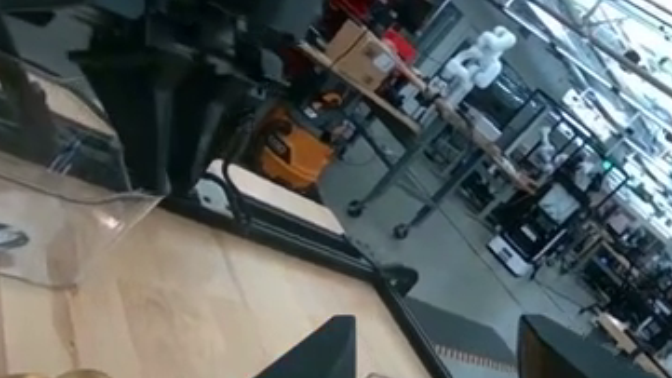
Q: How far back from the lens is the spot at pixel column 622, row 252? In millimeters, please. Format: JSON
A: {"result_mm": 5109}
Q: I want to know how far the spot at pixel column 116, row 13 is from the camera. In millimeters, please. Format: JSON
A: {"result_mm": 286}
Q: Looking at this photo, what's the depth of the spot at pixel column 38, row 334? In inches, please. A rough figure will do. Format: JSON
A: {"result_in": 16}
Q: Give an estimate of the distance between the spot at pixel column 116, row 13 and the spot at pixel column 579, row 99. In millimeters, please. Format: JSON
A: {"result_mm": 5853}
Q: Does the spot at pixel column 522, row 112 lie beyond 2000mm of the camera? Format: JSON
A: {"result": true}
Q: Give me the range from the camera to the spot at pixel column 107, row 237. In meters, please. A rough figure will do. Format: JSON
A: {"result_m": 0.46}
